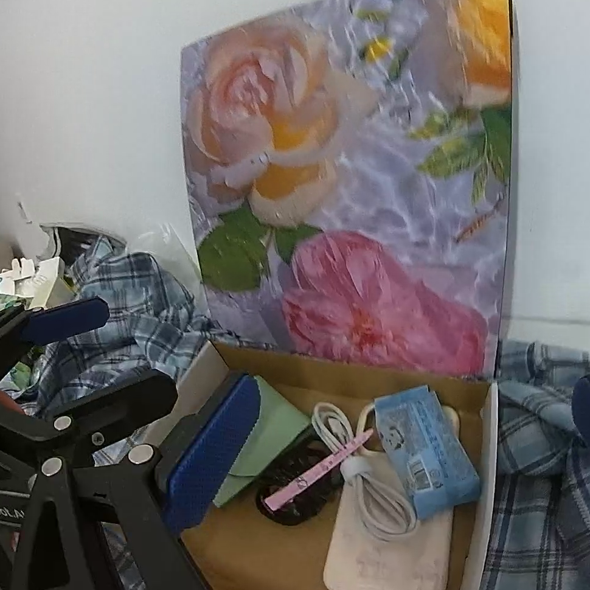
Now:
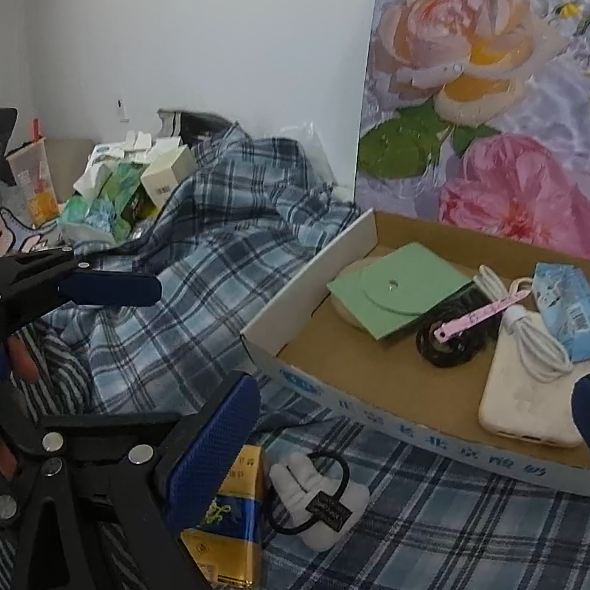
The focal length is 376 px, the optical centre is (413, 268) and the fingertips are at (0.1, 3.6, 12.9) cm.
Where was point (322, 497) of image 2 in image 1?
out of view
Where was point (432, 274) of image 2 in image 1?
[268, 422]
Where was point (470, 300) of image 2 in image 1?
[314, 443]
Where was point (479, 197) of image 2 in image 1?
[319, 306]
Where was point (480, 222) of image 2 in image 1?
[327, 332]
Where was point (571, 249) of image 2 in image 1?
[432, 352]
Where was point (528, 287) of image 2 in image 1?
[372, 424]
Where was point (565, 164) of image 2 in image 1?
[402, 258]
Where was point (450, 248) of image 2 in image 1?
[291, 378]
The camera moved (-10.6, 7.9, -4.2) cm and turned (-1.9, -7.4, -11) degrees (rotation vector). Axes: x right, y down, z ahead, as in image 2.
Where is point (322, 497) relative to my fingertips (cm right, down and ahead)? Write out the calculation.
Same point in image 1: out of view, so can't triangulate
Depth ≈ 15.6 cm
Right of the camera ≈ -4.5 cm
Down from the camera ≈ 11.3 cm
Offset = (right, down, depth) - fingertips = (-4.5, 11.3, 15.6) - (0.1, 3.6, 12.9) = (-4.6, 7.7, 2.7) cm
If I closed now, would that point be between the fingertips? no
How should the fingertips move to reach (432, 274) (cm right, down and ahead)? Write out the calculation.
Same point in image 1: (268, 422)
Lens distortion: too large to triangulate
Depth ≈ 29.6 cm
Right of the camera = (x - centre x) * depth / focal length = (432 - 413) * 29.6 / 376 = 1.5 cm
Down from the camera = (y - centre y) * depth / focal length = (274 - 268) * 29.6 / 376 = 0.5 cm
Offset = (right, down, depth) - fingertips = (1.5, 0.5, 29.6) - (0.1, 3.6, 12.9) = (1.4, -3.1, 16.7) cm
If I closed now, would that point be between the fingertips? no
